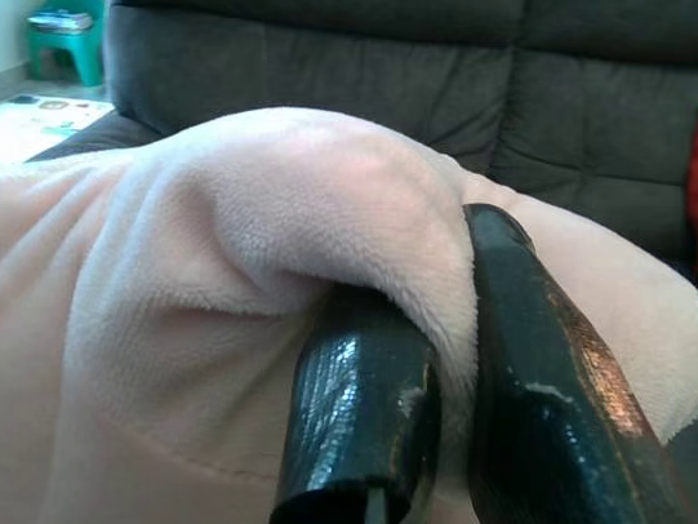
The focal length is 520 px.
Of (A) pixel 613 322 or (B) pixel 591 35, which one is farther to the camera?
(B) pixel 591 35

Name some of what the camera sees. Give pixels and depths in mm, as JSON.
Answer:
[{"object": "pillow", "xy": [164, 298], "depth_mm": 72}]

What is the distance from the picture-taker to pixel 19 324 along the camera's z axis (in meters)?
0.101

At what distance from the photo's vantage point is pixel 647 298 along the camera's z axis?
9.1cm

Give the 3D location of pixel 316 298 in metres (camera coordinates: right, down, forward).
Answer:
(-0.004, 0.005, 0.070)

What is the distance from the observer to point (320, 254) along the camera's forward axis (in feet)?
0.205

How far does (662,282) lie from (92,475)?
10.8cm

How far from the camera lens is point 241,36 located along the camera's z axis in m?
0.840

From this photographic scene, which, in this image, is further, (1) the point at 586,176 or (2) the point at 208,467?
(1) the point at 586,176

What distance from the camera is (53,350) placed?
0.316 ft

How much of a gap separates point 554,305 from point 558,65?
926mm

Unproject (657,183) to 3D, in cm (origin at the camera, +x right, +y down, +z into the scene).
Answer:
(52.9, -13.5, 88.1)

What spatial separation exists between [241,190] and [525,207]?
0.065 metres

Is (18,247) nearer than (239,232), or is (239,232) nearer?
(239,232)

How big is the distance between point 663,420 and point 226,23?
90.3 cm

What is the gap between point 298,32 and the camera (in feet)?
2.762

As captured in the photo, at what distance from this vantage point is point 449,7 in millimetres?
813

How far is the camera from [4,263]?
10.9 cm
